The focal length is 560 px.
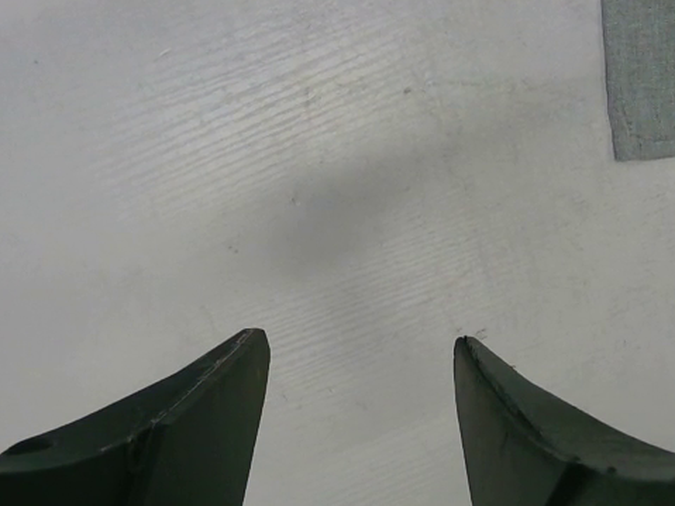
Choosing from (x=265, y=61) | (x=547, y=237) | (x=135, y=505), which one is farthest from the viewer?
(x=547, y=237)

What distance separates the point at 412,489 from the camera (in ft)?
0.996

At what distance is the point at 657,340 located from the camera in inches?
11.51

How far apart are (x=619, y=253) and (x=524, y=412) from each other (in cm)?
22.9

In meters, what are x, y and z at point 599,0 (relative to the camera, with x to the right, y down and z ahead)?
(0.124, -0.119, 0.258)

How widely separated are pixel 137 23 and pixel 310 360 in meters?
0.175

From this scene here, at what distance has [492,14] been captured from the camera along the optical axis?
0.846ft

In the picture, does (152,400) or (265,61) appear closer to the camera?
(152,400)

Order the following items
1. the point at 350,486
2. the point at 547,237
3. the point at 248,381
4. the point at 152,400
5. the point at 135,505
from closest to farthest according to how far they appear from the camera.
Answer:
the point at 135,505, the point at 152,400, the point at 248,381, the point at 547,237, the point at 350,486

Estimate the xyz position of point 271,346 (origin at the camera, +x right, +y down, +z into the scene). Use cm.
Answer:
(-3.3, 4.8, 28.4)

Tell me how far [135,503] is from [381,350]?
8.63 inches

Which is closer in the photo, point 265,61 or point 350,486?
point 265,61

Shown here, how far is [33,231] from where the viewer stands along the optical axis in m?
0.269

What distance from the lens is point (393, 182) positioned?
271mm

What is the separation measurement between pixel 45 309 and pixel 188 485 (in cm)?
21.7

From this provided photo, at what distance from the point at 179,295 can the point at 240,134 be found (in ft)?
0.273

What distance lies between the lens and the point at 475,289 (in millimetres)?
283

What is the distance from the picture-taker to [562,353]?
0.292 meters

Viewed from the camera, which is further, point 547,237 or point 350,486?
point 350,486

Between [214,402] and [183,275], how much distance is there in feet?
0.578

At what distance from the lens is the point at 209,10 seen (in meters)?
0.254

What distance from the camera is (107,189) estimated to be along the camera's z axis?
0.266m

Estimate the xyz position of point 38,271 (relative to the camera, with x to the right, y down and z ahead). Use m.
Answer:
(-0.142, 0.009, 0.272)
